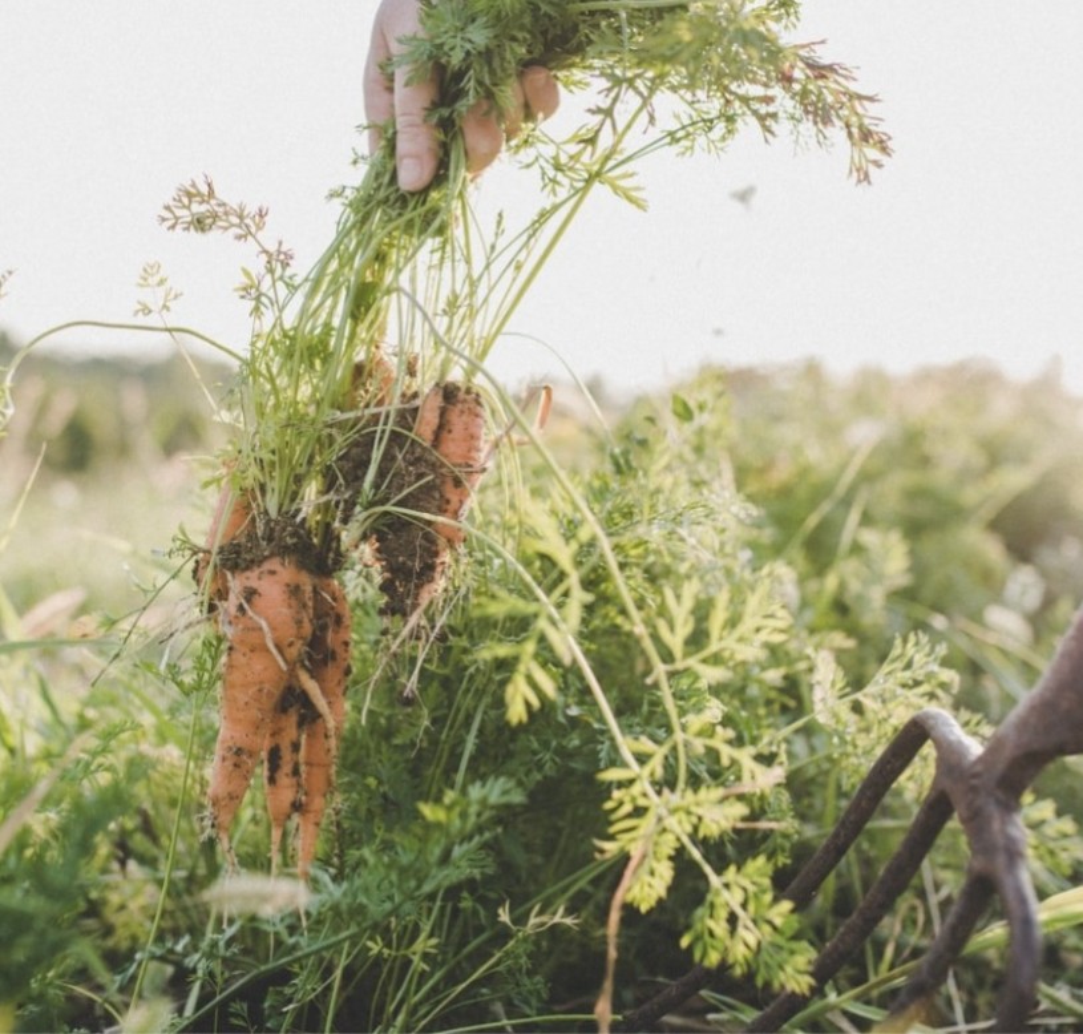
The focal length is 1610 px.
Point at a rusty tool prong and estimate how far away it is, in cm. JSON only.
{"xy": [867, 909], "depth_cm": 77.5}
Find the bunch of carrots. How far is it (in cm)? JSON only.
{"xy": [315, 609], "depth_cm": 87.8}
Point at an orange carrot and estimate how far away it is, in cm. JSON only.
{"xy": [255, 674], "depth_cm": 86.7}
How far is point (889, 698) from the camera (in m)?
0.894
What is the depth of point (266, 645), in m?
0.868
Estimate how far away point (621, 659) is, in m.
0.988
